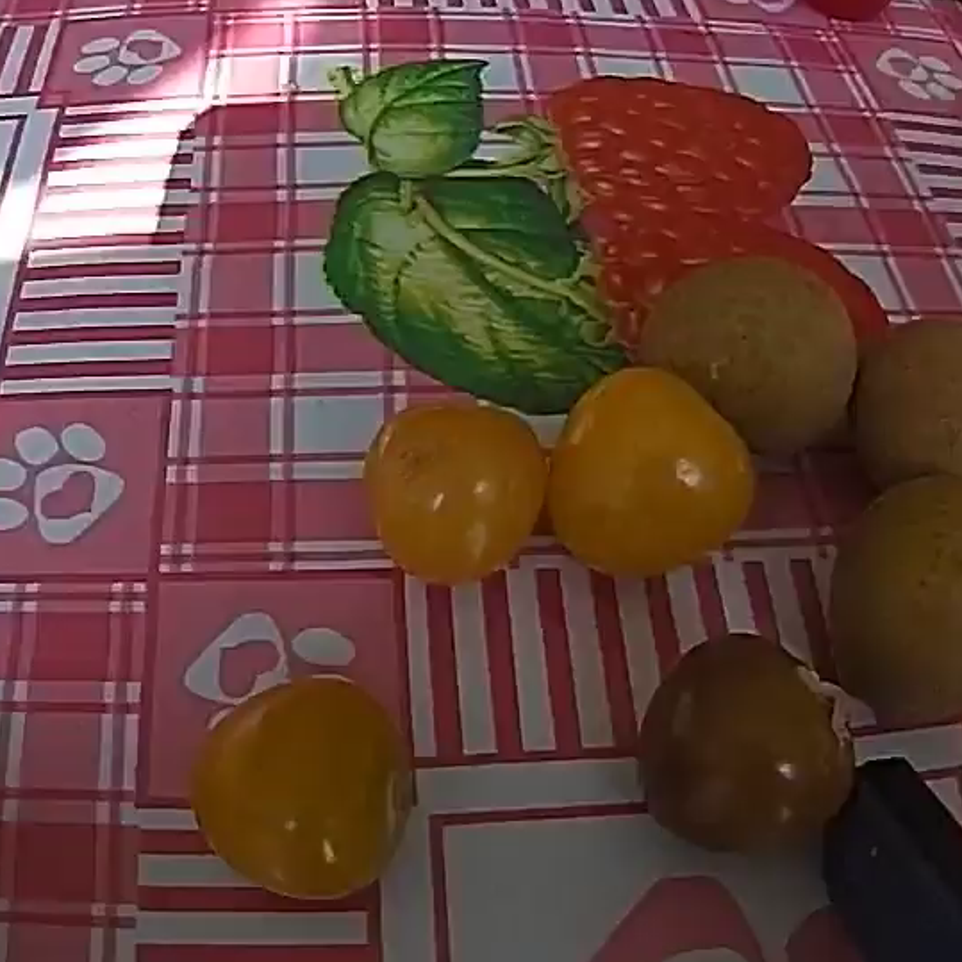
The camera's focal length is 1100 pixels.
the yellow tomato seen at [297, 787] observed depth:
9.8 cm.
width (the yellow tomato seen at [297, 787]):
2.1 cm.
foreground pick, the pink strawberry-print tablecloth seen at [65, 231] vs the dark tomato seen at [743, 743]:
The dark tomato.
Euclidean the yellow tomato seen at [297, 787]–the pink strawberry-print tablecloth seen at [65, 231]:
10.0 cm.
